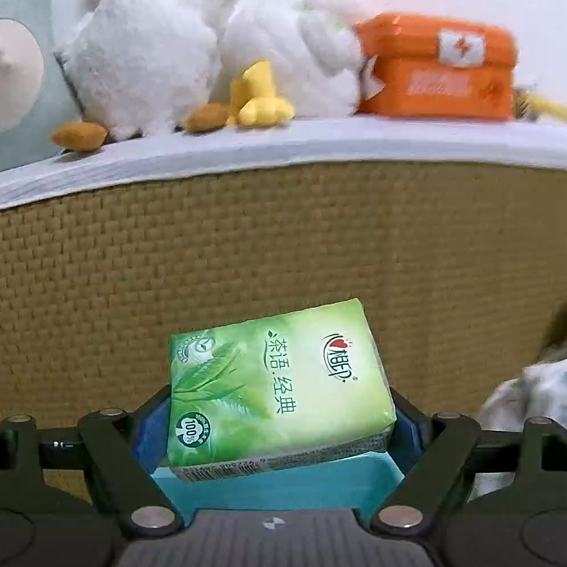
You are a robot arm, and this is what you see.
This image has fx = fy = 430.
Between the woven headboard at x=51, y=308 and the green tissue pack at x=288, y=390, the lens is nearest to the green tissue pack.
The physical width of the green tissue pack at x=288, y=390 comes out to 6.6cm.
